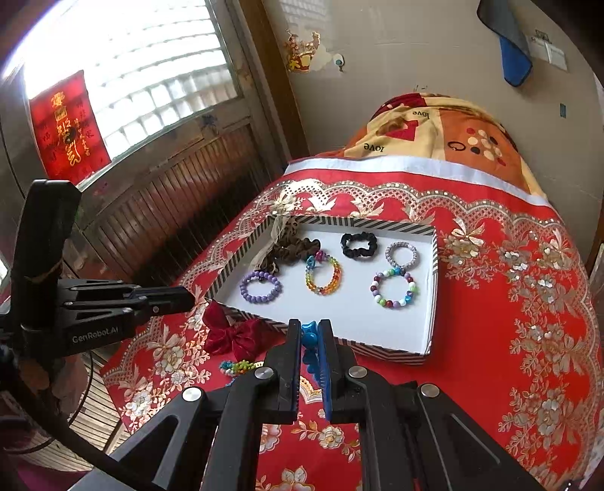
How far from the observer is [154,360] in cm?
32.5

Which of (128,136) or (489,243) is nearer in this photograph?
(489,243)

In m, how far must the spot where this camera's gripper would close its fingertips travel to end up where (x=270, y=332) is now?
0.200

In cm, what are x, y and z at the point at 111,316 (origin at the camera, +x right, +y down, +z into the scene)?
(-11.6, 2.9, 10.2)

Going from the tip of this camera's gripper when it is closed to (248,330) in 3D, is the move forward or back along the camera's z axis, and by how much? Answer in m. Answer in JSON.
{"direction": "forward", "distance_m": 0.170}

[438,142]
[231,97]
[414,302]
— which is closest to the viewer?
[414,302]

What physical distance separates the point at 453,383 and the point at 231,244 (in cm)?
48.8

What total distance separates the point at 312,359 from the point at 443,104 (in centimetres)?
78.1

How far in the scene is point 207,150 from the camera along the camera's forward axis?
575 mm

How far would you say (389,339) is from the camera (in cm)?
26.8

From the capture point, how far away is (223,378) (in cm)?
28.2

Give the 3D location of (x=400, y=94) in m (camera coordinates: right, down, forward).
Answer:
(0.318, -0.572, 0.562)

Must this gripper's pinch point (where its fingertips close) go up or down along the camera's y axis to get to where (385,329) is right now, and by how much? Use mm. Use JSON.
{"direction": "down", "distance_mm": 42}

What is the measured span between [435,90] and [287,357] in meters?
0.829

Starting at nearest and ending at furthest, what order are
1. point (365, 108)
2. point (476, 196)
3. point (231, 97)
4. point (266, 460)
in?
point (266, 460) < point (476, 196) < point (231, 97) < point (365, 108)

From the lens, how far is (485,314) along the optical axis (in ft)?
0.806

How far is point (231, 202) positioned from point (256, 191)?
0.121m

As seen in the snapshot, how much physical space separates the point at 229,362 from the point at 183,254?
42.7 centimetres

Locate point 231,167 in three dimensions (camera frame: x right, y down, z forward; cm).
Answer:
(-23.3, -32.5, 67.4)

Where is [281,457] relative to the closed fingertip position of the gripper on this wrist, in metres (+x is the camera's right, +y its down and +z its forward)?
(-0.026, 0.173, 0.065)

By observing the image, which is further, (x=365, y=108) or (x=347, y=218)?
(x=365, y=108)

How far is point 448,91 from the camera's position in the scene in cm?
46.1

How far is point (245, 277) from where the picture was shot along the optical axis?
0.397 metres

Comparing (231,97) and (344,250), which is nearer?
(344,250)

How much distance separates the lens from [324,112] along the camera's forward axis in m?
0.749

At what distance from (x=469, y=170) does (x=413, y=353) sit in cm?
42.2

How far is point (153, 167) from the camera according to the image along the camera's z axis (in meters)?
0.450
